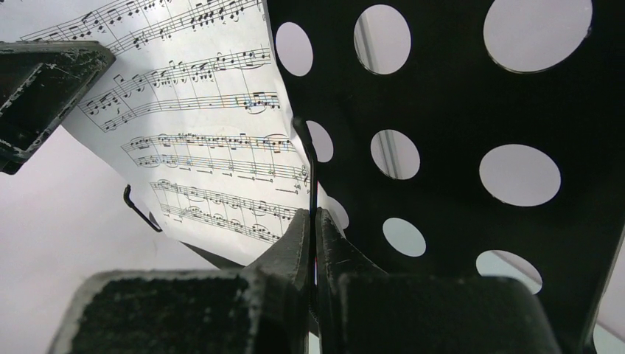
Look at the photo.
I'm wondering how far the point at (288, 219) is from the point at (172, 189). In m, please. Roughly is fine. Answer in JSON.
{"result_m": 0.10}
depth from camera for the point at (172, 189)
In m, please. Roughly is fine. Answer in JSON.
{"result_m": 0.24}
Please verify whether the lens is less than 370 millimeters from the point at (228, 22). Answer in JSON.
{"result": true}
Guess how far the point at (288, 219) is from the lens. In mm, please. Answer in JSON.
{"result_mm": 192}
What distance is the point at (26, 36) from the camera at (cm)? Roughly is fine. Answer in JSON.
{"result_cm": 18}
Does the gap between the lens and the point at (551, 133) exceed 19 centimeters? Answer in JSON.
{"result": false}
